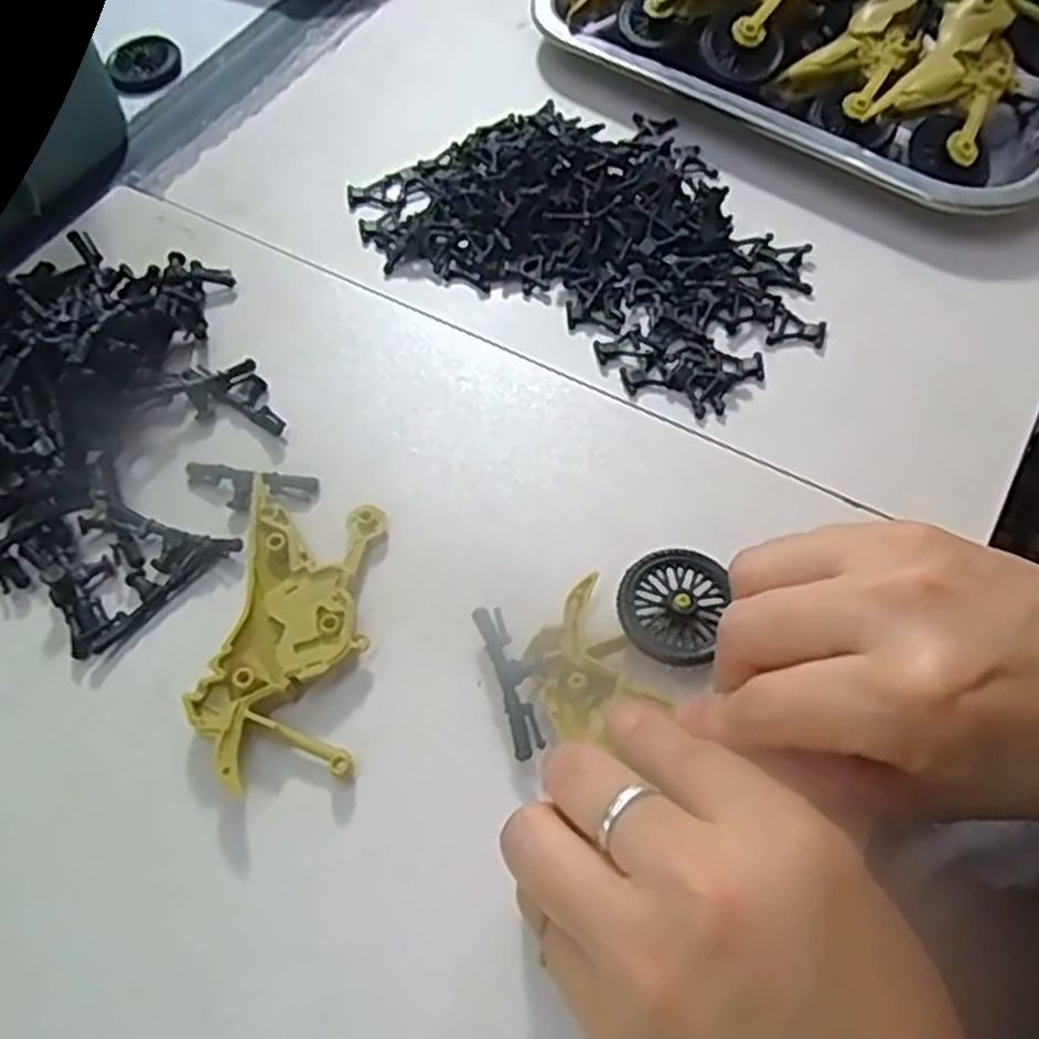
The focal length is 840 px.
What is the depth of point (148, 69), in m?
0.428
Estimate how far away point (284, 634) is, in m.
0.267
